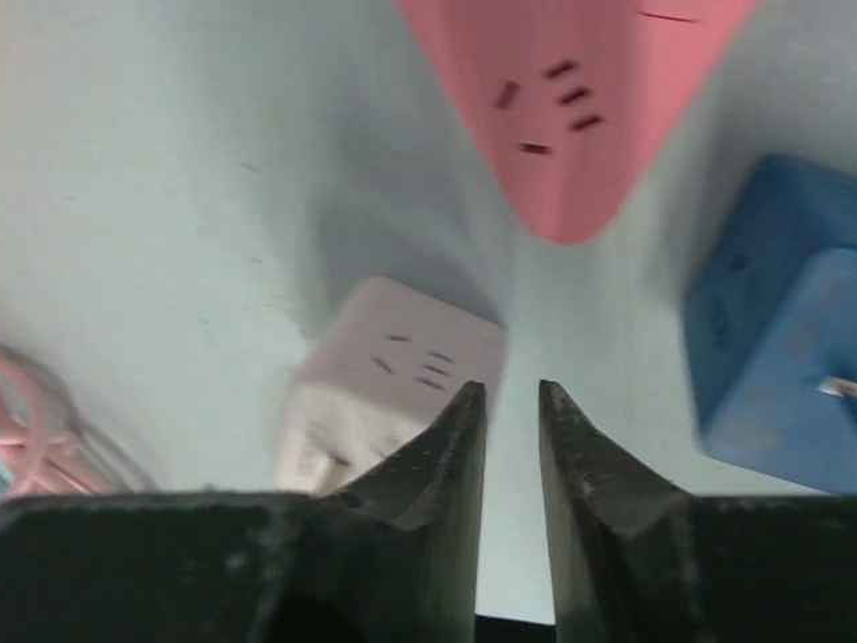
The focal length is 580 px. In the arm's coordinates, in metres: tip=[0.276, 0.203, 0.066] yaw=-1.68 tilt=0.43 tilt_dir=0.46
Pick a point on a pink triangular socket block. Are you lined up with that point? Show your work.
Pink triangular socket block: at (569, 74)
Going straight down, the gripper lands at: (550, 297)
Offset right in the image ≈ 0.009 m
Offset up in the image ≈ 0.074 m
Image right, in the arm's axes = (cos(yaw), sin(yaw)) = (cos(-1.68), sin(-1.68)) = (-0.109, -0.994)
Image up, in the arm's axes = (-sin(yaw), cos(yaw)) = (0.994, -0.109)
Move = offset right × image right + offset up × image up = 0.009 × (-0.109, -0.994) + 0.074 × (0.994, -0.109) = (0.073, -0.017) m
Goal = tip + move = (0.276, 0.203) + (0.073, -0.017) = (0.349, 0.186) m
Length of the move = √(0.073² + (-0.017)²) = 0.075 m
Lined up (within 0.02 m)? 0.075 ≥ 0.02, so no
